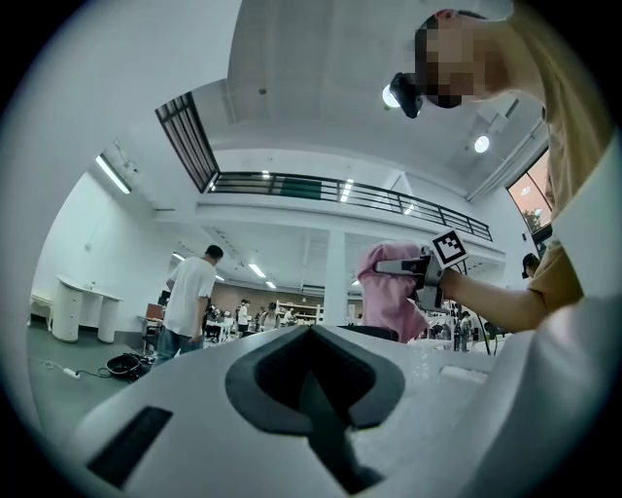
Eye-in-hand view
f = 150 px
Tell me the distance from the viewpoint to the surface at x=260, y=193. Report lengths in m. Tell me briefly.
=> About 2.78 m from the camera.
In this picture, how far from the camera is the surface at x=437, y=201? Report lengths in m. Tell me briefly.
=> Looks like 3.46 m.
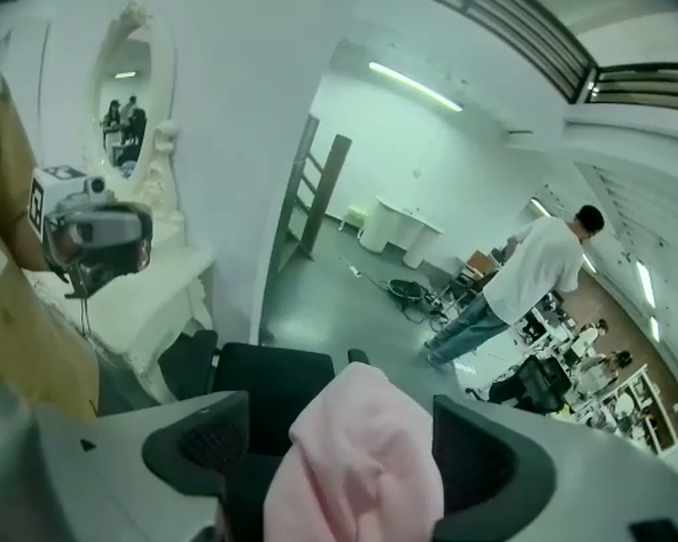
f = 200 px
Tell me the distance from the viewpoint to the surface at x=248, y=186. Report lengths in m. Tell me briefly.
=> About 0.57 m from the camera.
In this picture, how far from the camera is the surface at x=455, y=283? Report lengths in m. Tell me briefly.
=> Looks like 3.26 m.
